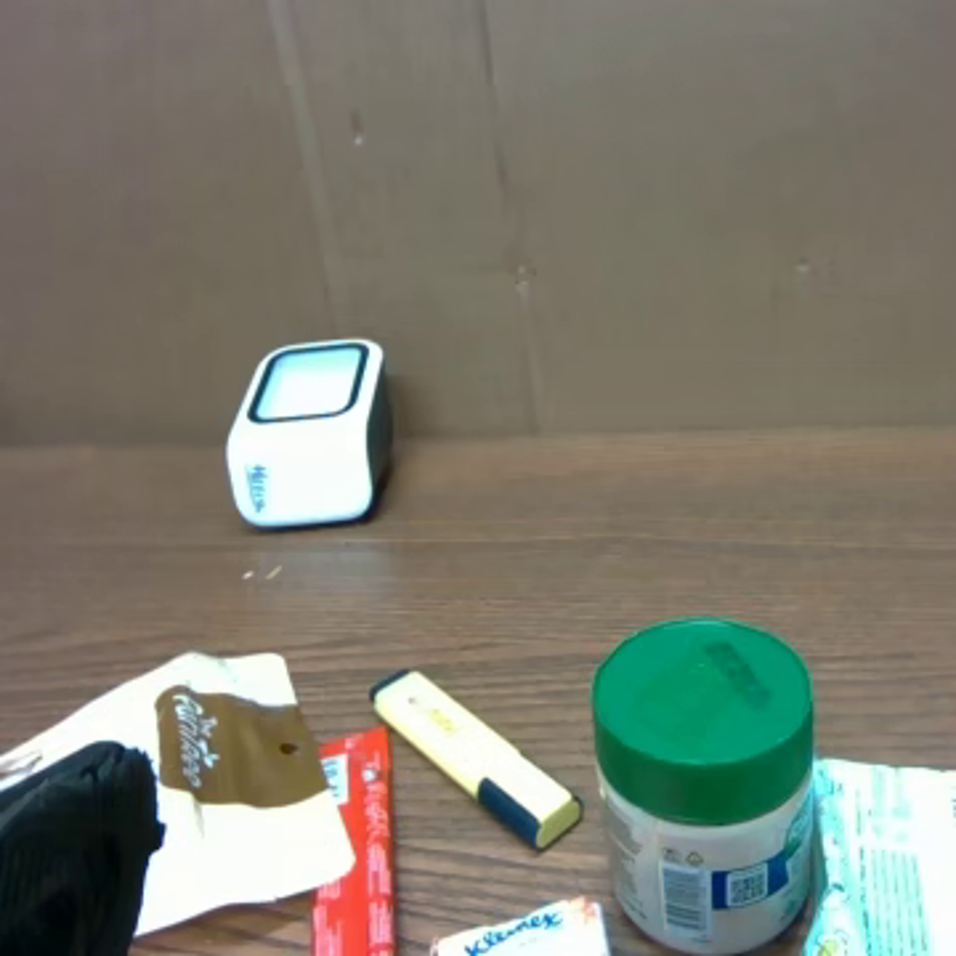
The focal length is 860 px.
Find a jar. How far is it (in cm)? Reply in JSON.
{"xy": [699, 691], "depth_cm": 25.1}
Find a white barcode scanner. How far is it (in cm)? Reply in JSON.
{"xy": [309, 434], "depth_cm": 53.3}
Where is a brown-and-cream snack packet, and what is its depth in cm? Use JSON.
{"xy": [211, 715], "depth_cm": 35.3}
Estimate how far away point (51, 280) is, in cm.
68.8
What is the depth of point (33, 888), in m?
0.075
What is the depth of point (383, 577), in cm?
49.0
